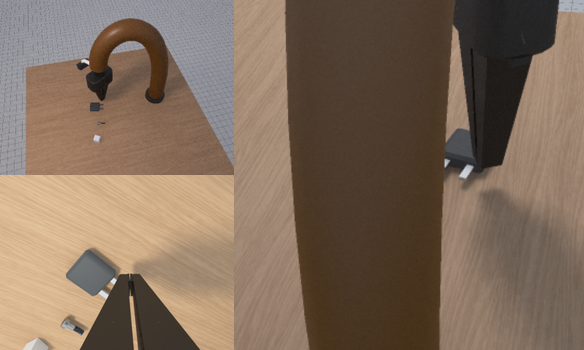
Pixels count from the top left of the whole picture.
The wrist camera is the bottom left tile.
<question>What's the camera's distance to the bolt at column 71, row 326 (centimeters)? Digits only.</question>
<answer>22.1</answer>
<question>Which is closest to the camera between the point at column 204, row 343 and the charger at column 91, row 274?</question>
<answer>charger at column 91, row 274</answer>
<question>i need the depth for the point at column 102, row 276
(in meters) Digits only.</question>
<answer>0.184</answer>
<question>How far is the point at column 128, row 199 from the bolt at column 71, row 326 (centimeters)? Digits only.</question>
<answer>17.3</answer>
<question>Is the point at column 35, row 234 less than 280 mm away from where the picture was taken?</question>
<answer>yes</answer>
